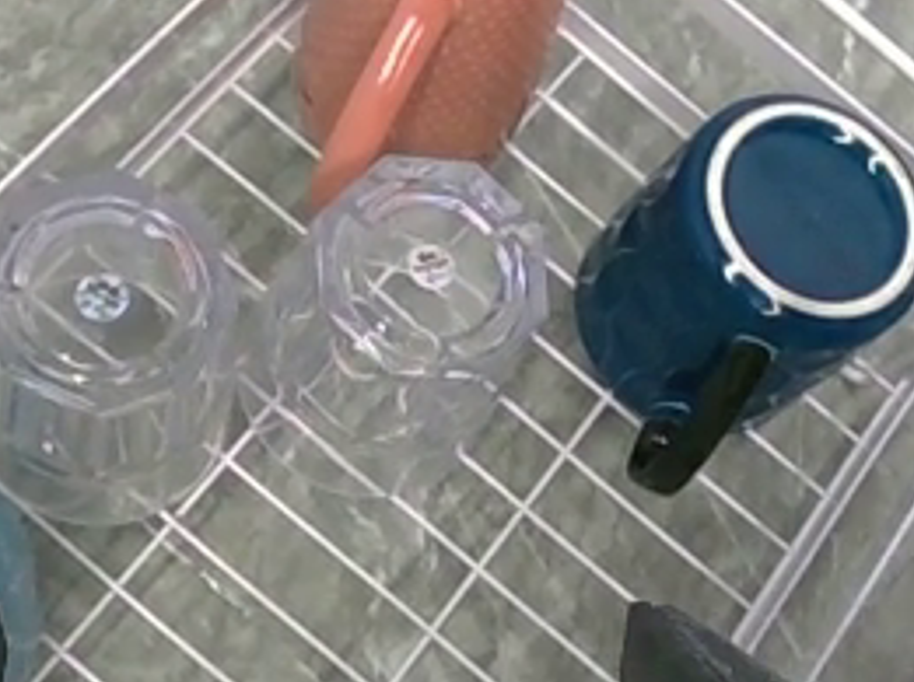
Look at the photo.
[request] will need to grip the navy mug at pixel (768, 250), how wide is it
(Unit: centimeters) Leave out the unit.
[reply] 8
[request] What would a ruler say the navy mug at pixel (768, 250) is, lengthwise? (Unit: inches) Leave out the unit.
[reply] 5
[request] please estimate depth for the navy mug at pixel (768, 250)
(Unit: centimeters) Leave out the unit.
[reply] 40
